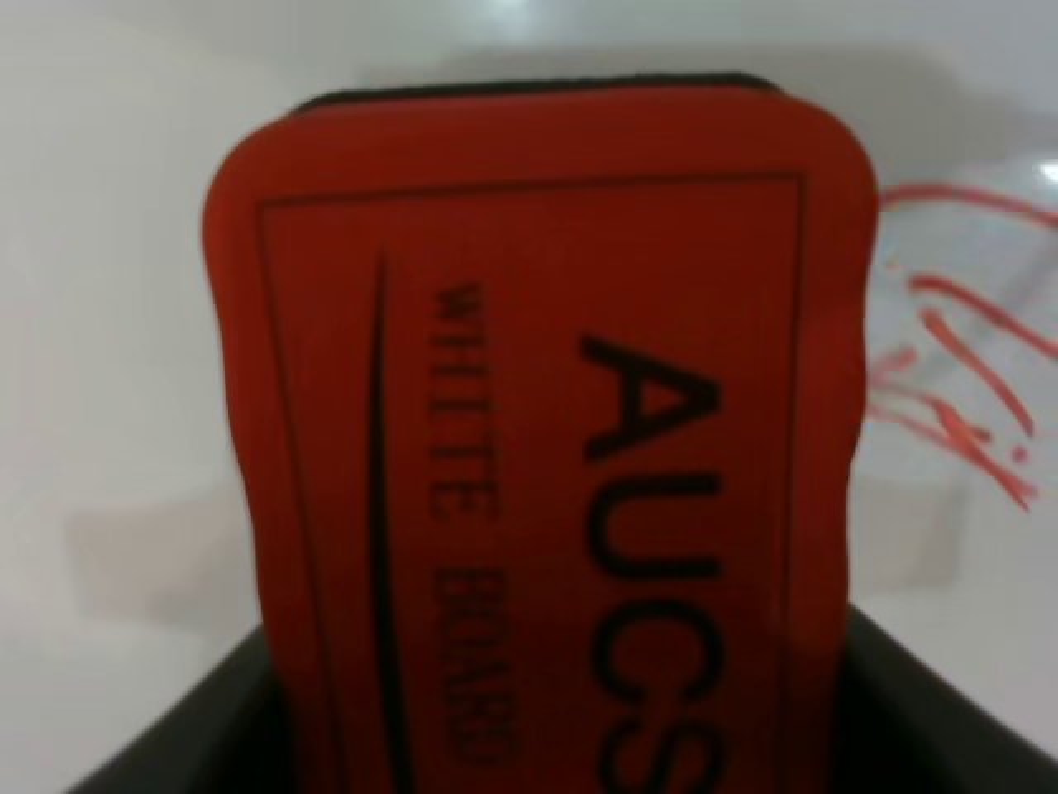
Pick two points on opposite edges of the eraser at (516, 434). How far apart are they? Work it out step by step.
True size: about 5.7 cm
Edges: (232, 434), (858, 434)
Size in the image = 858 - 232 = 626 px
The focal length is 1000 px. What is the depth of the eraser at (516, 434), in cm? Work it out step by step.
Distance from the camera = focal length * true size / size in the image = 1000 * 5.7 / 626 = 9.1 cm
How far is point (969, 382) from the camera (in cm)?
20.4
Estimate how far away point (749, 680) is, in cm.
9.8
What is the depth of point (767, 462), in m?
0.092
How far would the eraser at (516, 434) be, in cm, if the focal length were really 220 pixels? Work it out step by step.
Distance from the camera = focal length * true size / size in the image = 220 * 5.7 / 626 = 2.0 cm
